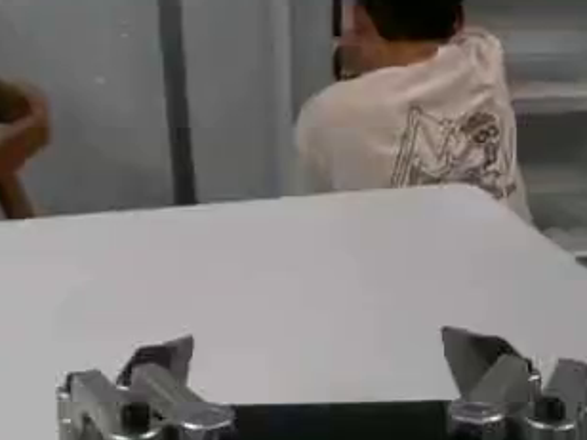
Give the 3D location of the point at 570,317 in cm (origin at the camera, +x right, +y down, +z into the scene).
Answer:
(19.4, 6.8, 43.6)

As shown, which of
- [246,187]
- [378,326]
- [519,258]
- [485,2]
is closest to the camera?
[378,326]

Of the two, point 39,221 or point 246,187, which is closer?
point 39,221

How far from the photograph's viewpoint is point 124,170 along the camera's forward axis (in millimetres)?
1875

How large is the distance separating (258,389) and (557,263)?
0.279 m

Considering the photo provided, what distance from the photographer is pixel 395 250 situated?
532 mm

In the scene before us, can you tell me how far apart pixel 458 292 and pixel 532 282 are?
6.1 centimetres

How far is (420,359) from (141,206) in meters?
1.624

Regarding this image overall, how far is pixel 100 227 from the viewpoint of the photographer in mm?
579

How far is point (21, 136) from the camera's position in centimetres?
109.9

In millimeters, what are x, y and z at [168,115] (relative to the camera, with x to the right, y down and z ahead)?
(-360, -302, 1832)

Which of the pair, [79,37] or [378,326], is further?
[79,37]

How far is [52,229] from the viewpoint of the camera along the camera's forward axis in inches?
22.67

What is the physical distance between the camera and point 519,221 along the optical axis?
22.98 inches

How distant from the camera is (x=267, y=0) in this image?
176.0cm

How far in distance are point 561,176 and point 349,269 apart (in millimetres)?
1465

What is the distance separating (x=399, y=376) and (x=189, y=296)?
6.70 inches

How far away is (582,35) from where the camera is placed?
1.678 m

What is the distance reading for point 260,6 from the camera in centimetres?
176.1

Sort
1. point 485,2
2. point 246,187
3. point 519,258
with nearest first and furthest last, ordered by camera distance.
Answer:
1. point 519,258
2. point 485,2
3. point 246,187

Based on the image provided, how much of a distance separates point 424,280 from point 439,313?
4.5 centimetres

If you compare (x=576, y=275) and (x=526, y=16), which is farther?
(x=526, y=16)

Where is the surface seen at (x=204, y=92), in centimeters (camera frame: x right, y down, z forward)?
(-25.5, -36.7, 182.5)
